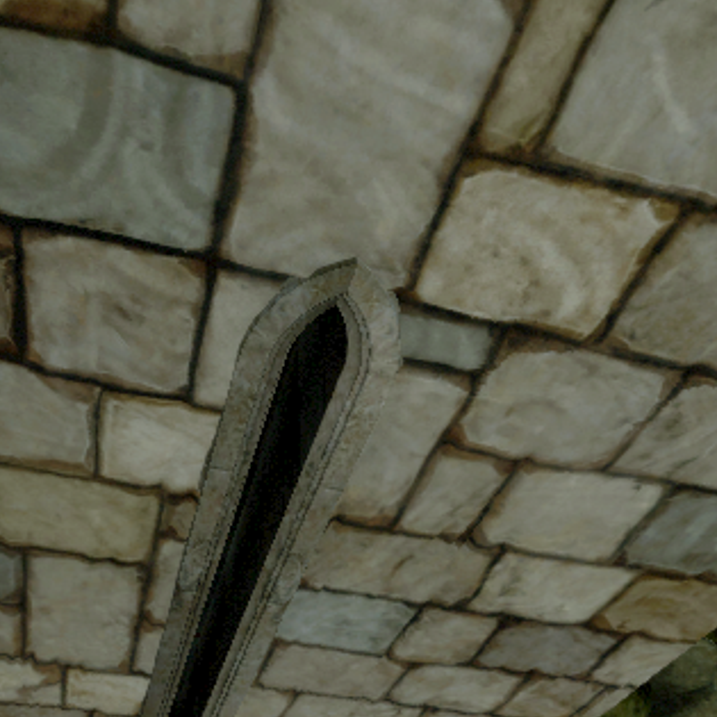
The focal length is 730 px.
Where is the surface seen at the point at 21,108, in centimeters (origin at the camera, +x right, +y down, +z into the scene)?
(-59, -42, 128)

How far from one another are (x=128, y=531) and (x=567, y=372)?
125 cm

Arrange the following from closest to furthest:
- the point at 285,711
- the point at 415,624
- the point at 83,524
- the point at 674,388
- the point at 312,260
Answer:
the point at 312,260, the point at 674,388, the point at 83,524, the point at 415,624, the point at 285,711

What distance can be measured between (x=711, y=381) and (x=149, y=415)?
4.34ft

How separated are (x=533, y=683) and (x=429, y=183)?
208 cm

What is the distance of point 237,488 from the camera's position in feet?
6.42

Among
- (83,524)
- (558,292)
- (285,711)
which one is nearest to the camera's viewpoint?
(558,292)

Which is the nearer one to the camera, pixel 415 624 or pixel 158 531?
pixel 158 531

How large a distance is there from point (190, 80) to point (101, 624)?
5.84 feet

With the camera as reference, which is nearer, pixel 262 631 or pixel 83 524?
pixel 83 524

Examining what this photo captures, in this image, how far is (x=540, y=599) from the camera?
7.66ft

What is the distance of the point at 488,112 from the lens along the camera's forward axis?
137 cm

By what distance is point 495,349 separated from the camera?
66.9 inches

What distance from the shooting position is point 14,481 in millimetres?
1832

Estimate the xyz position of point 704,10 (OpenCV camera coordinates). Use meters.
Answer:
(0.53, -0.53, 1.30)

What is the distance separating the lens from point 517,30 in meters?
1.28

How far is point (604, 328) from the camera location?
1.68 m

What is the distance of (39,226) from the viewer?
4.66 ft

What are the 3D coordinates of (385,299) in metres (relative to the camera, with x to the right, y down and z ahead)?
(0.05, -0.11, 1.56)

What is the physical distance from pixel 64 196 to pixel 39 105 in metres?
0.16

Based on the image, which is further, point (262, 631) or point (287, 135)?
point (262, 631)

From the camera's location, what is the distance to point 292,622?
7.67 feet

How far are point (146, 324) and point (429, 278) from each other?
607 mm
